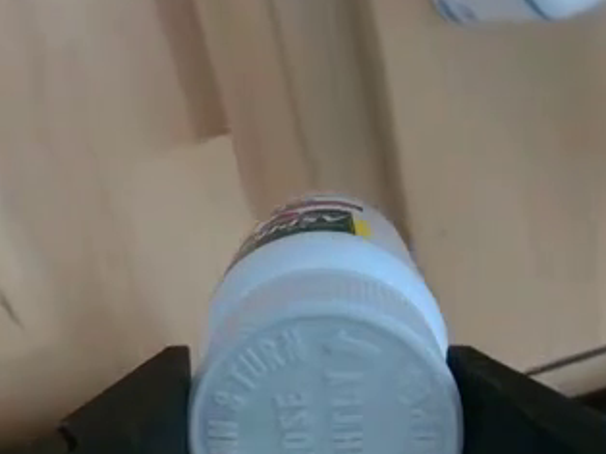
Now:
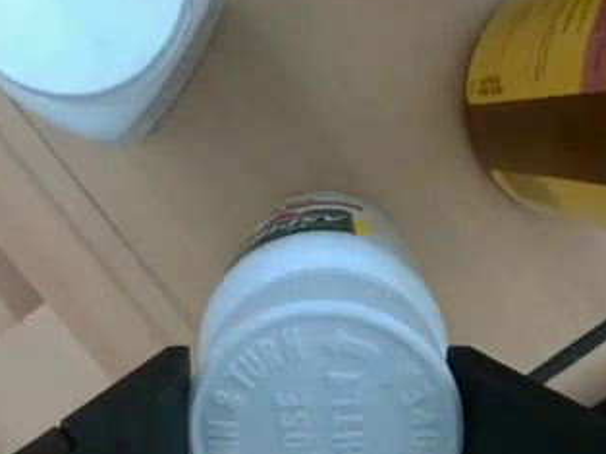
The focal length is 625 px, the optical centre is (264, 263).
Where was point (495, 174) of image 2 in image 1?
out of view
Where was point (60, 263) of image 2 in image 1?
[259, 102]
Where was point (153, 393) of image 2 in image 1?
on the gripper
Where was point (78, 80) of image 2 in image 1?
out of view
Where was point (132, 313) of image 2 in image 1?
[300, 175]
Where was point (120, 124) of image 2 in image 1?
[586, 7]
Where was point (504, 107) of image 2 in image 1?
out of view
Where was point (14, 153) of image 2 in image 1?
out of view
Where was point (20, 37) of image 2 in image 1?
out of view
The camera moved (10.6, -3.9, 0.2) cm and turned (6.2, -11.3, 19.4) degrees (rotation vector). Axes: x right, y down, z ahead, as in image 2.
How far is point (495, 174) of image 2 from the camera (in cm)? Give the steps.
In image 1: out of view, so can't triangulate
Estimated depth ≈ 18.3 cm
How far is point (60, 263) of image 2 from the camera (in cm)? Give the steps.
In image 1: (259, 102)
Lens distortion: small
Corrected for the turn = (259, 102) rotated by (-6.2, 11.3, -19.4) degrees = (338, 160)
Shift in x = 338 − 60 = 278 px
Pixels from centre = 338 − 264 = 74 px
Depth = (focal length × move right − pixels from centre × move ahead) ÷ shift = (625 × 10.6 − 74 × 0.2) ÷ 278 = (6625 − 14.8) ÷ 278 = 6610.2 ÷ 278 = 23.8 cm
